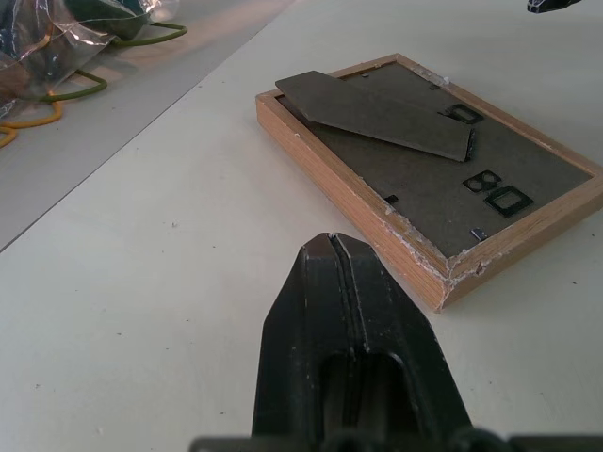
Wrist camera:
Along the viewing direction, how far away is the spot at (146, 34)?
Roughly 31.4 cm from the viewpoint.

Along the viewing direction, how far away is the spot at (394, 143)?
Roughly 19.5 cm from the viewpoint.

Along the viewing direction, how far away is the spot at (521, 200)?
Roughly 16.8 cm from the viewpoint.

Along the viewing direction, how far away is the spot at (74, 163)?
Roughly 21.1 cm from the viewpoint.

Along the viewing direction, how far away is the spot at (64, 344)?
Roughly 13.9 cm from the viewpoint.

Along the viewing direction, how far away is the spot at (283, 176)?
Roughly 19.9 cm from the viewpoint.

